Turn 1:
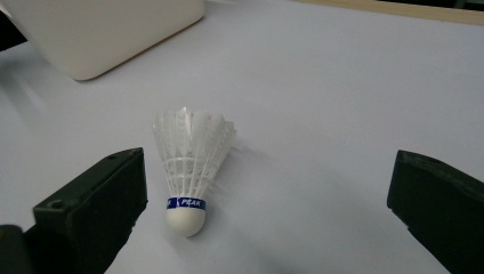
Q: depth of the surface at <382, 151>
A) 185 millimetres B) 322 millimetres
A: A
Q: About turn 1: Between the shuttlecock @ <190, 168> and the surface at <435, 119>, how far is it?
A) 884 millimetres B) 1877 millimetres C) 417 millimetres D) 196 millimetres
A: D
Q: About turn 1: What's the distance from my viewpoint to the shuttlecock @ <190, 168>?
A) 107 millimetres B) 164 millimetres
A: B
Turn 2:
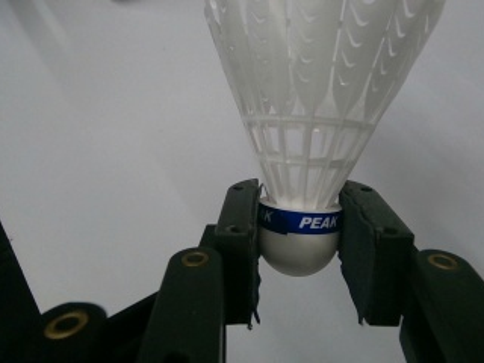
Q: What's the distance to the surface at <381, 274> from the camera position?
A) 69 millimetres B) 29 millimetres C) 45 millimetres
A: A
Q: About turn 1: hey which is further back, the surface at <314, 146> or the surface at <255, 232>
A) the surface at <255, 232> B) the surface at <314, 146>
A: B
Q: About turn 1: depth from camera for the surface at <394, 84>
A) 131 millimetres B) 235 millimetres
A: B
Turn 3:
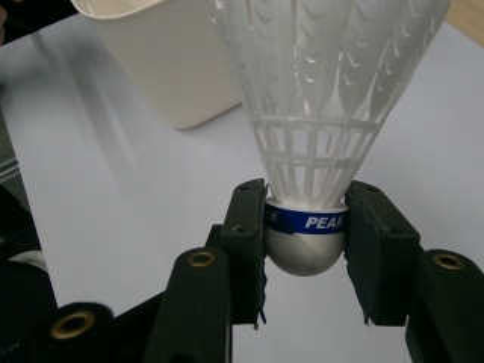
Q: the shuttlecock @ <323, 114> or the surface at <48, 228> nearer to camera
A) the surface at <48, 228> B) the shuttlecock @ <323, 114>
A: B
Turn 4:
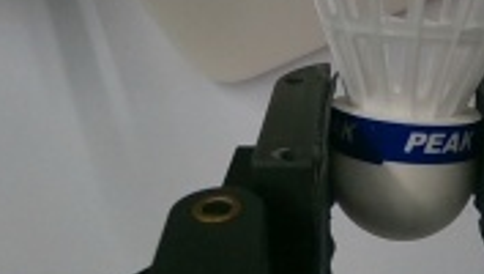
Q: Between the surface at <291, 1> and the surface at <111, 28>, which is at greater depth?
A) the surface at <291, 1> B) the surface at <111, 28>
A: B
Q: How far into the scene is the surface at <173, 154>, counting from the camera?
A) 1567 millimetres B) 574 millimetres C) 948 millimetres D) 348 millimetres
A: D
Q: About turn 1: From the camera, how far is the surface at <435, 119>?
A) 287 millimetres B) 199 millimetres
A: B
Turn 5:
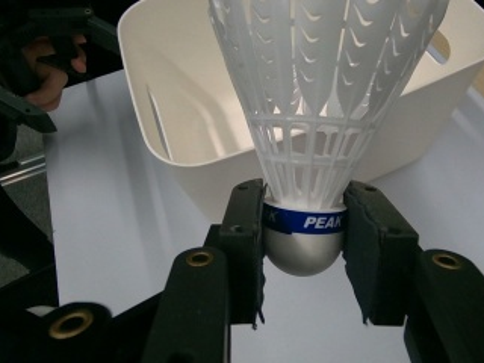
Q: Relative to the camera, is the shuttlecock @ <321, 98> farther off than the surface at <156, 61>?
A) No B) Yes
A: A
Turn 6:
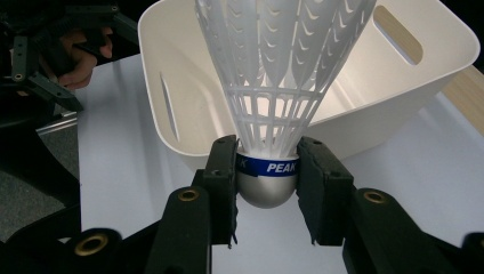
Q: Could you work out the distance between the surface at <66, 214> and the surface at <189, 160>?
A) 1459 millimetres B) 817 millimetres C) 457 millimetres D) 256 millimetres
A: C
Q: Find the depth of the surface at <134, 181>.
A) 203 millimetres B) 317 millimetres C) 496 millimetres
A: B
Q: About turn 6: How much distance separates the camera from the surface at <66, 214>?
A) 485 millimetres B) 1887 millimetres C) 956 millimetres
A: A
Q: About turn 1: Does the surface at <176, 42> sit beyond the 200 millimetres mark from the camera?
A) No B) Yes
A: B
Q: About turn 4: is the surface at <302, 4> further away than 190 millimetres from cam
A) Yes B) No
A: A
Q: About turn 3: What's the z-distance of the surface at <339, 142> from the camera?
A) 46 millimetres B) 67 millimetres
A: B
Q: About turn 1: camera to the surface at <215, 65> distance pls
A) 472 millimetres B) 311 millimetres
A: B
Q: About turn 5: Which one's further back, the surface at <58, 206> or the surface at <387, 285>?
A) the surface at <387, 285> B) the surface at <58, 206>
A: B
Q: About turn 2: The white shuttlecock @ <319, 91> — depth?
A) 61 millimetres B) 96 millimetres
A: A
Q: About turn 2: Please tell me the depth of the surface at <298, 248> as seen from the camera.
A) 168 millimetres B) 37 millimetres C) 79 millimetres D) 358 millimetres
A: C
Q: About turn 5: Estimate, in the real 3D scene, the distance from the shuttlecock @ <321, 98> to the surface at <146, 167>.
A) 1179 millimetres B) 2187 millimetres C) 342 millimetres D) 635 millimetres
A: C
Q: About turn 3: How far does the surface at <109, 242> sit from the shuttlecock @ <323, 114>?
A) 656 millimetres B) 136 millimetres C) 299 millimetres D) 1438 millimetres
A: C
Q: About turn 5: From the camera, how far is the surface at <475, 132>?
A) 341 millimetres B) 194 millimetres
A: A
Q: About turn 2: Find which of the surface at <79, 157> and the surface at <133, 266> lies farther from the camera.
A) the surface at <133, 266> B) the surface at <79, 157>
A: B
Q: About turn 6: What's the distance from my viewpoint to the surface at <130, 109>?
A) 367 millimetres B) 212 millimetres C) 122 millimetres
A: A
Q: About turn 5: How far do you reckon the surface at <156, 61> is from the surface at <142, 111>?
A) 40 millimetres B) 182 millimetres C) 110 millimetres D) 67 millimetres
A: C
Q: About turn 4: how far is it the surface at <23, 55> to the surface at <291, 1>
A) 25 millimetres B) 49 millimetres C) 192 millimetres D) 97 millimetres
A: C
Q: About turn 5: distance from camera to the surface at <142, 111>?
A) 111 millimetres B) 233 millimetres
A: B
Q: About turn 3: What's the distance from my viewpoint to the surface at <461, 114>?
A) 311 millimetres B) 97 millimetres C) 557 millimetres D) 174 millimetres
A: A
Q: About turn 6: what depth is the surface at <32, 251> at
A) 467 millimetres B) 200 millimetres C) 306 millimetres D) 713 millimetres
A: A
